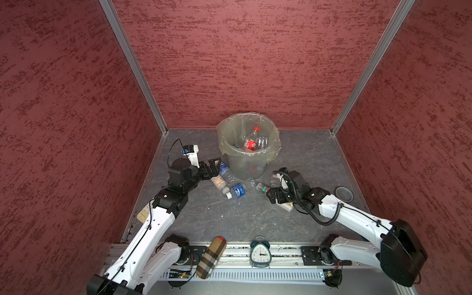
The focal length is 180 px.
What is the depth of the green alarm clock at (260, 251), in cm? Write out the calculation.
Physical size ≈ 8.4 cm
Edges: (250, 251), (270, 251)
Size in pixels = 270 − 250 = 20 px
Depth = focal length × physical size ÷ size in pixels = 180 × 8.4 ÷ 20 = 75.6 cm
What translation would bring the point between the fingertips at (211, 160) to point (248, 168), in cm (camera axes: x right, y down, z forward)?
16.6, 5.5, 18.0
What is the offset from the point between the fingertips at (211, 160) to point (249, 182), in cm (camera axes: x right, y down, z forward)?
17.1, 12.7, 15.6
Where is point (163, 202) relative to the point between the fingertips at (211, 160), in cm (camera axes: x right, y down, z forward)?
-10.4, 10.4, -23.6
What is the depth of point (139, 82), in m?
0.969
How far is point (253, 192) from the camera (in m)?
0.948
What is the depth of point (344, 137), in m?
1.165
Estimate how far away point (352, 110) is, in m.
1.078
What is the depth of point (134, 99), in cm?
94.7
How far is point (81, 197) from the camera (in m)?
0.631
